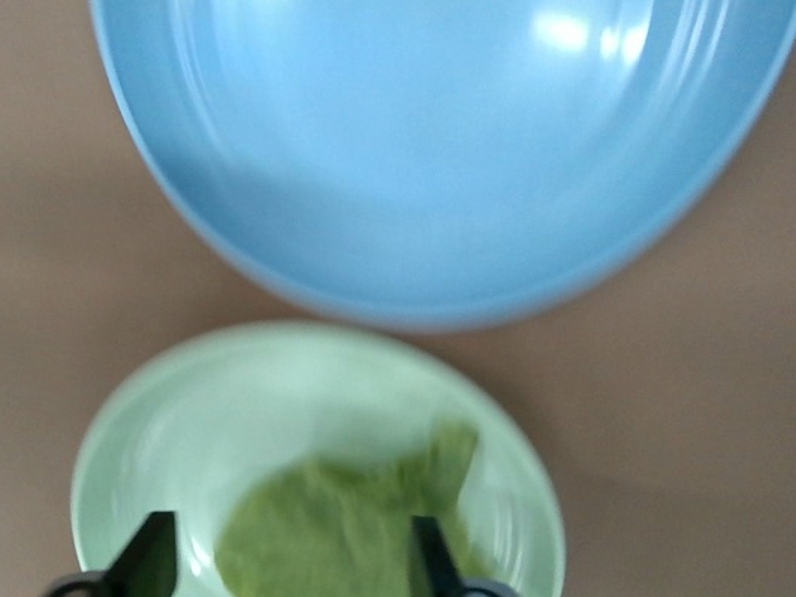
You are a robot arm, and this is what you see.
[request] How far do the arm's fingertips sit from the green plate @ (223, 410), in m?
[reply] 0.085 m
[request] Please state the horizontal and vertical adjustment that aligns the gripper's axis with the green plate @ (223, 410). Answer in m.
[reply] left 0.033 m and up 0.027 m
